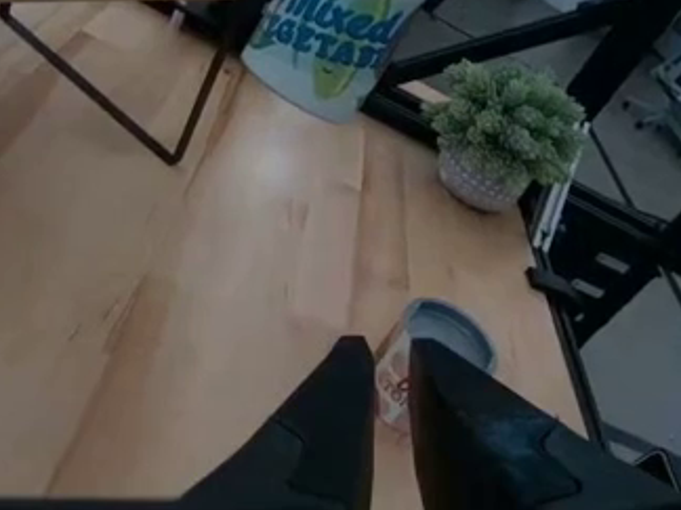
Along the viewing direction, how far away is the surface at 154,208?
455 mm.

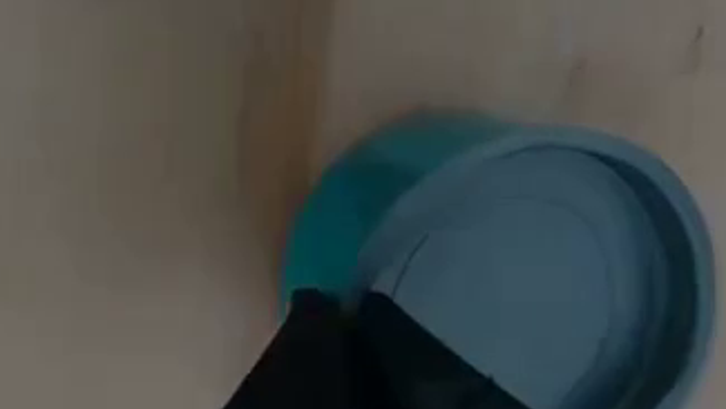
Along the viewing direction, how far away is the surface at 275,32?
127 mm.

